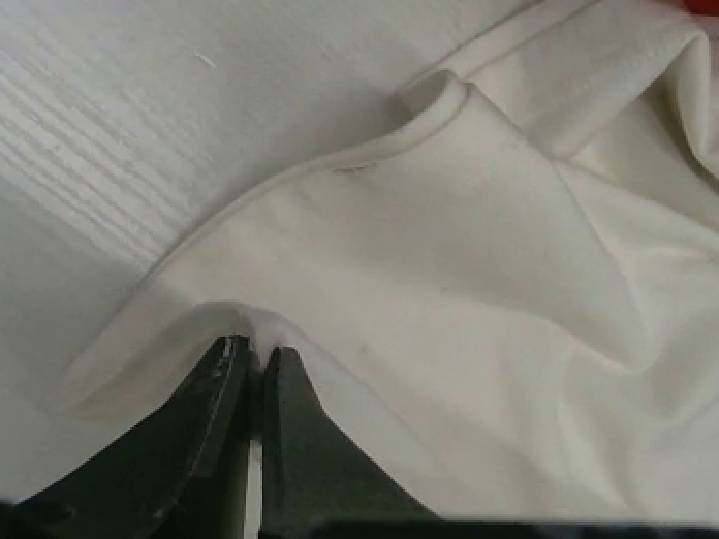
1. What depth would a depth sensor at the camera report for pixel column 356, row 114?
around 22.8 centimeters
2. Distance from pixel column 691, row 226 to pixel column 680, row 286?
around 1.9 centimeters
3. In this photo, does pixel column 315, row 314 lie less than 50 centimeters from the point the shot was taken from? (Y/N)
Y
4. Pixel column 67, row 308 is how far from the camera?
around 19.8 centimeters
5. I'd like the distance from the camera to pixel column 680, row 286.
around 26.9 centimeters
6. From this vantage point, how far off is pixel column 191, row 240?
around 20.9 centimeters
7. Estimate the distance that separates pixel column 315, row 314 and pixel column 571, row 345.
around 8.6 centimeters
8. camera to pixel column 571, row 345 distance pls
around 26.1 centimeters
